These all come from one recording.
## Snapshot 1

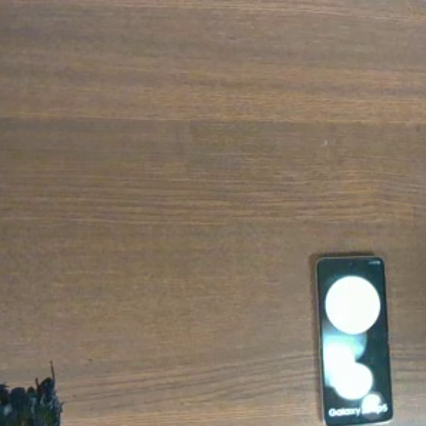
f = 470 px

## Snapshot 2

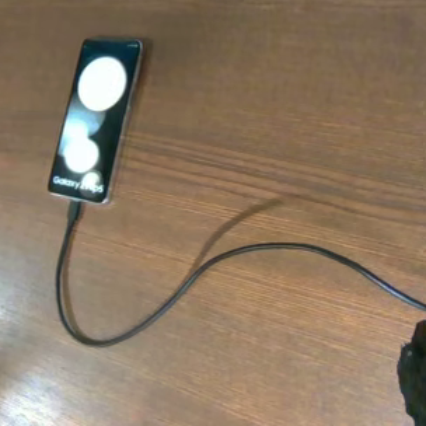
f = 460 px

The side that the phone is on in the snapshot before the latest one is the right.
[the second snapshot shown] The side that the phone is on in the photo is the left.
